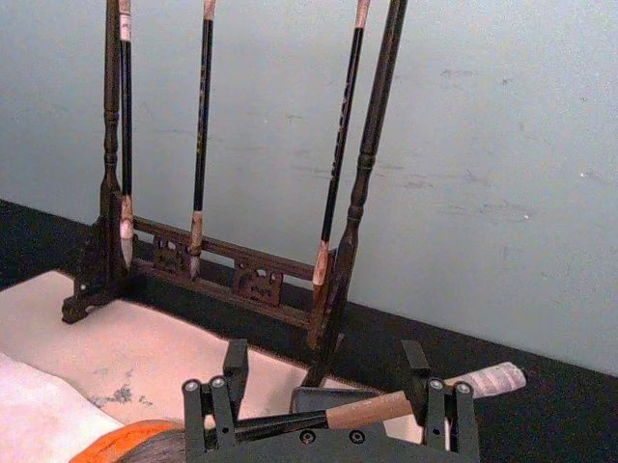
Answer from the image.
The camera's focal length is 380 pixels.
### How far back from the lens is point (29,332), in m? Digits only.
0.367

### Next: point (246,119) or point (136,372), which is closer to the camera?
point (136,372)

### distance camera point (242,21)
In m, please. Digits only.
0.454

